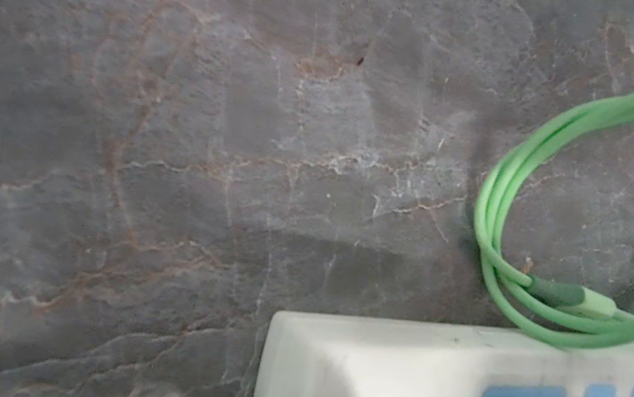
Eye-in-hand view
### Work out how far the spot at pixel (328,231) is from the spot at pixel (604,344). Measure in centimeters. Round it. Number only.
9

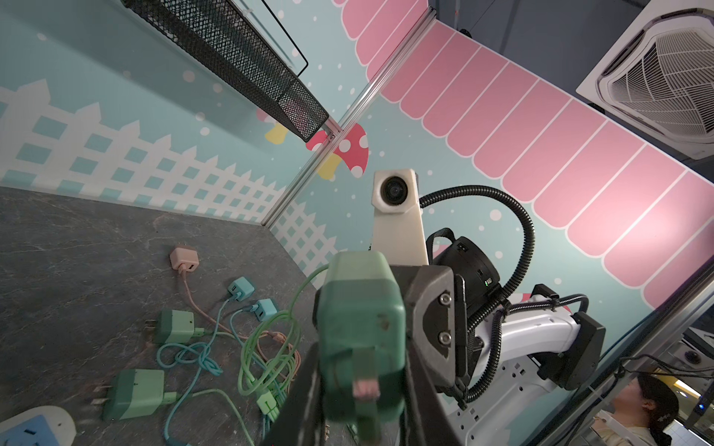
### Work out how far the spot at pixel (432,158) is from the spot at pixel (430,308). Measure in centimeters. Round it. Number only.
74

